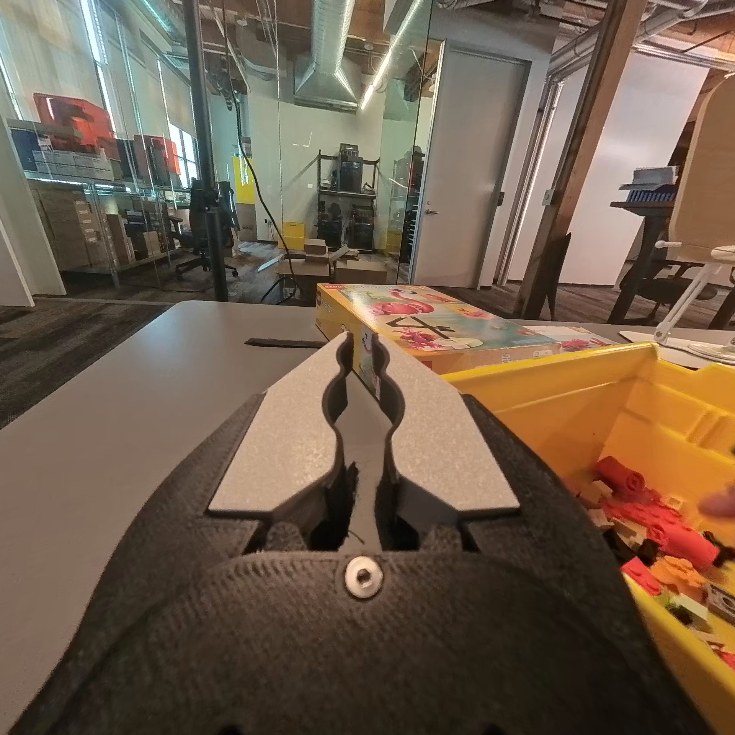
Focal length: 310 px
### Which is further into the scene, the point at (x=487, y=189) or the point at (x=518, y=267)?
The point at (x=518, y=267) lies farther out.

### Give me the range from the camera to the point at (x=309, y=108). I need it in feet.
The camera is 16.0 feet from the point at (x=309, y=108).

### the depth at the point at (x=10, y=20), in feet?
Somewhere near 8.5 feet.

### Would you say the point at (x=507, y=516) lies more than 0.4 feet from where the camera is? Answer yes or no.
no

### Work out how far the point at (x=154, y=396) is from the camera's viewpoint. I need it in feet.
The depth is 0.9 feet.

